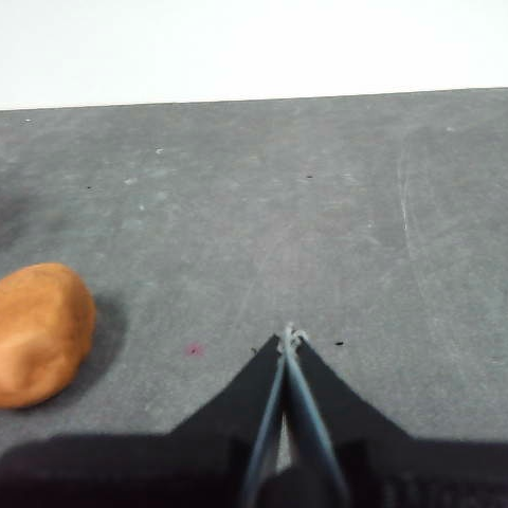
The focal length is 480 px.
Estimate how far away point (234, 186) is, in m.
0.480
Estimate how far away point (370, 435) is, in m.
0.081
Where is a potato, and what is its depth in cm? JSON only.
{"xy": [32, 323], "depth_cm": 23.9}
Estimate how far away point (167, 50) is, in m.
0.680
